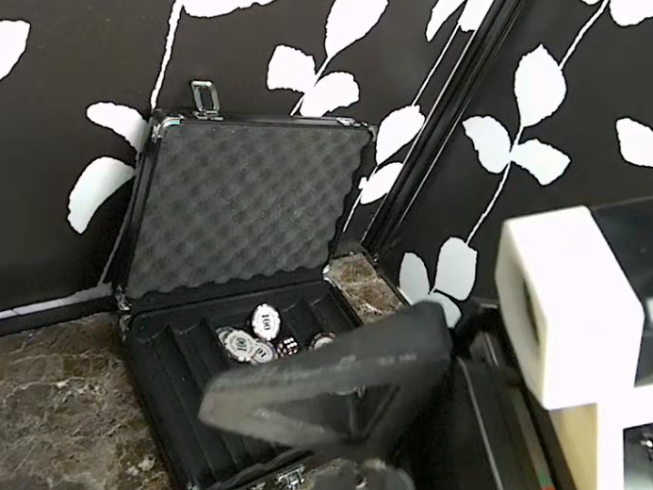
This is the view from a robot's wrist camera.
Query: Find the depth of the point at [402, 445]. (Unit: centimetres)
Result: 23.5
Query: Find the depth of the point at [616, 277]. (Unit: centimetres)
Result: 13.5
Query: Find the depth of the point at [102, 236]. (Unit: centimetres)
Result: 71.1
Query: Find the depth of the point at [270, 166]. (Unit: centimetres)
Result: 72.4
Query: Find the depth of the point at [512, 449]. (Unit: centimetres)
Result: 18.8
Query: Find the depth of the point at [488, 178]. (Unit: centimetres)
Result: 93.7
